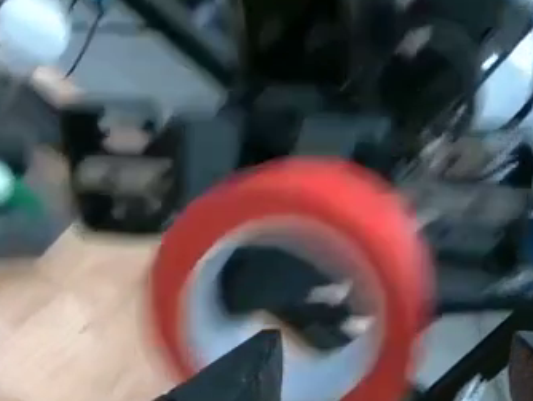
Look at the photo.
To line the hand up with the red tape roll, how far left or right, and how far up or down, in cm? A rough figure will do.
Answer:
Left 2cm / up 3cm
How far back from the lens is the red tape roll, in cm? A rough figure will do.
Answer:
10cm
